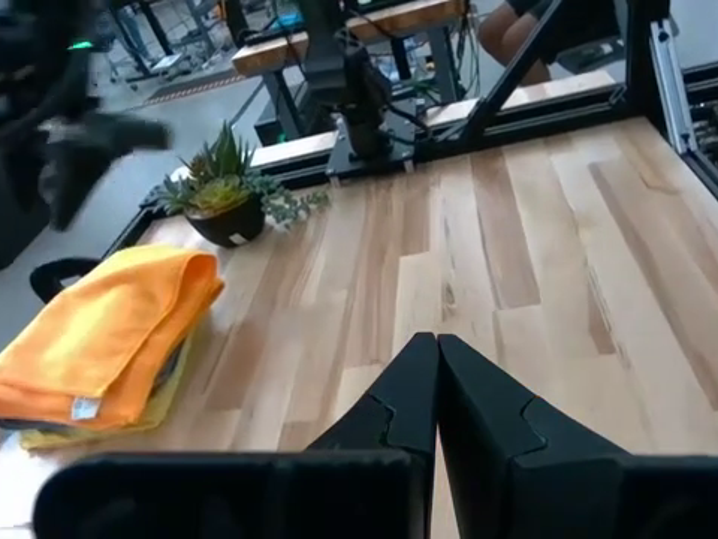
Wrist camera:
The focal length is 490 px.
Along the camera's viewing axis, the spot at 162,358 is 444 mm out.
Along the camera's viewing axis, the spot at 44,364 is 437 mm out.
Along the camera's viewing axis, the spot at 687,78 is 610 mm out.
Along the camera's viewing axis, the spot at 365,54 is 636 mm out.
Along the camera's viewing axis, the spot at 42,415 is 416 mm out.
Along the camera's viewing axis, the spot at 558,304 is 412 mm out.
